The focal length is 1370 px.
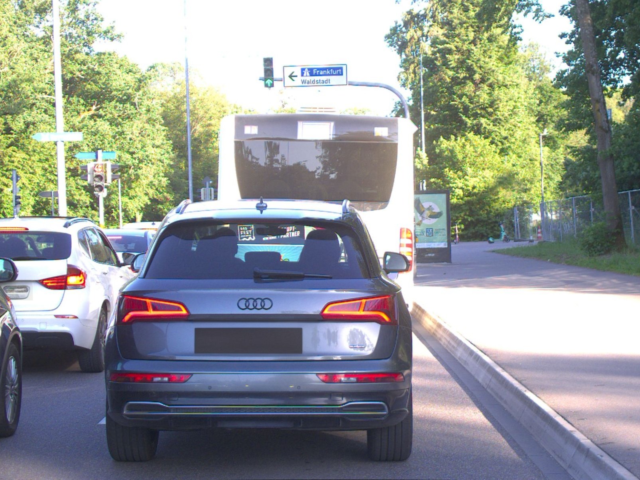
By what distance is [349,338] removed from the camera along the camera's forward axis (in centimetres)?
776

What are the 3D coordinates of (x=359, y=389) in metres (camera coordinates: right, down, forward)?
(0.22, 0.83, 7.65)

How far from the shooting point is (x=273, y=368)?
7.70 meters

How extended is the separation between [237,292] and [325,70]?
1157 inches

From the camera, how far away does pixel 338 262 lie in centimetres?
793

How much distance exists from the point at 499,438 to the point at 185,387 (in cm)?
299

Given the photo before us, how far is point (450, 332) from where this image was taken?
17.9 metres

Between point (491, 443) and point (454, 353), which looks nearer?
point (491, 443)

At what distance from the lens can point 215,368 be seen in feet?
25.1

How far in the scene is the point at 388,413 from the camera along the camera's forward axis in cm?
762

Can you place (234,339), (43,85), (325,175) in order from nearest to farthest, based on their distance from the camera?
(234,339)
(325,175)
(43,85)

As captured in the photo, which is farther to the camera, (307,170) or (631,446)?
(307,170)

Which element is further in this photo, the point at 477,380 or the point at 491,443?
the point at 477,380

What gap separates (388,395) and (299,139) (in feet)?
32.0

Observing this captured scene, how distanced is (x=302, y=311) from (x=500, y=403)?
4.24 m

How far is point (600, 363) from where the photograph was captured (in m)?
12.6

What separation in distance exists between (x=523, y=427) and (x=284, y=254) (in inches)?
125

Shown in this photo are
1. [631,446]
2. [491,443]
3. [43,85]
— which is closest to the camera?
[631,446]

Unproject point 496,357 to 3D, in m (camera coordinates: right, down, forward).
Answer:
(1.75, 1.16, 13.58)

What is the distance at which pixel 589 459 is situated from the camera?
27.0 feet

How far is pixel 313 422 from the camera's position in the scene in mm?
7619

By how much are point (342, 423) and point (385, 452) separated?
660 mm

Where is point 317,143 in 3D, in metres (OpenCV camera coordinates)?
(-0.04, -1.20, 17.20)
